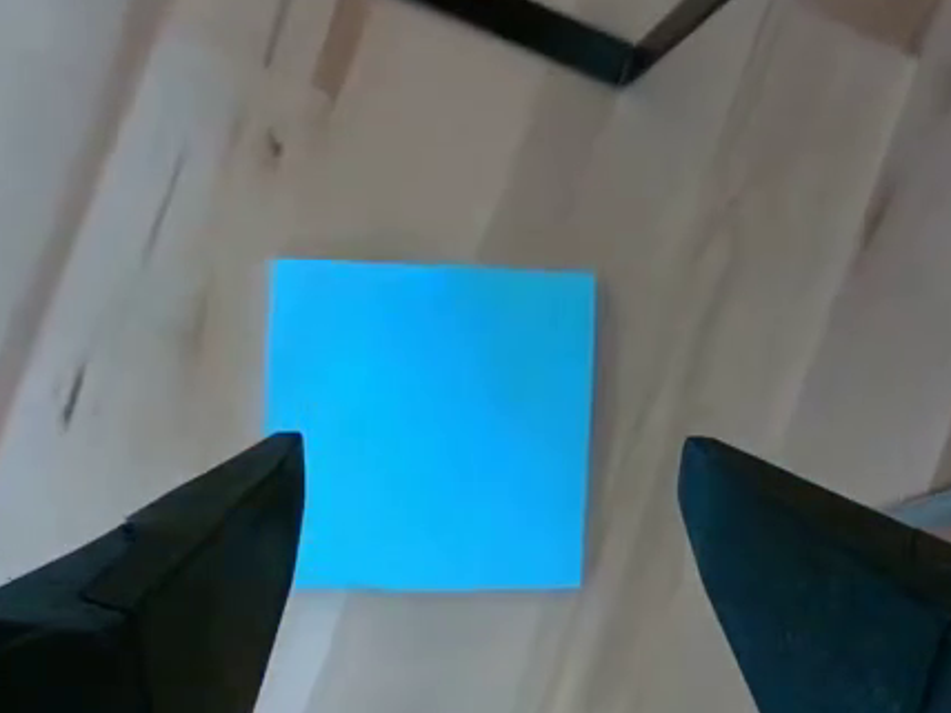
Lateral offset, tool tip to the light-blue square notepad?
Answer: Left by 0.5 inches.
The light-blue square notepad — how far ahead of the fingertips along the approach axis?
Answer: Approx. 2.5 inches.
